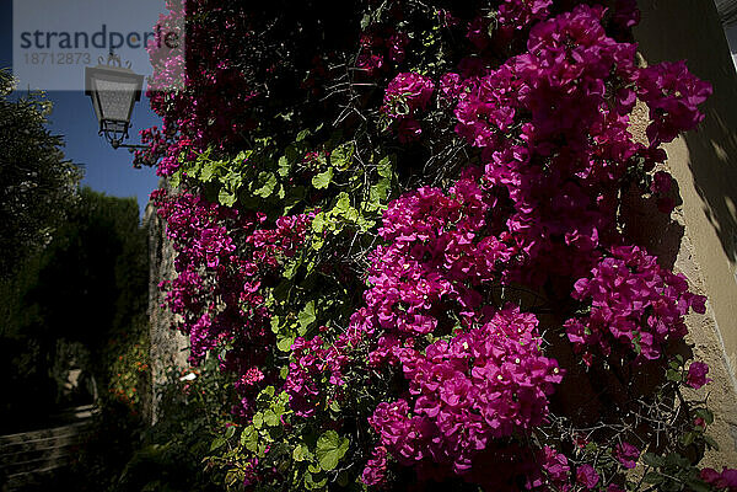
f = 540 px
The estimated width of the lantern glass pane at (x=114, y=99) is 0.33 m.
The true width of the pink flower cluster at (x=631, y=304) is 0.31 m.
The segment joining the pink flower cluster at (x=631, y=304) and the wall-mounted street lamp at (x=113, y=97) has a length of 3.57 m.
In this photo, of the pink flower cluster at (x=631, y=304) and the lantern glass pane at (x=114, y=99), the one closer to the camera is the pink flower cluster.
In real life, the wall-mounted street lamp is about 0.64 m long.
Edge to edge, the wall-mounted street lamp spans 0.34 m.
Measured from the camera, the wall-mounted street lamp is 3.73 m away.
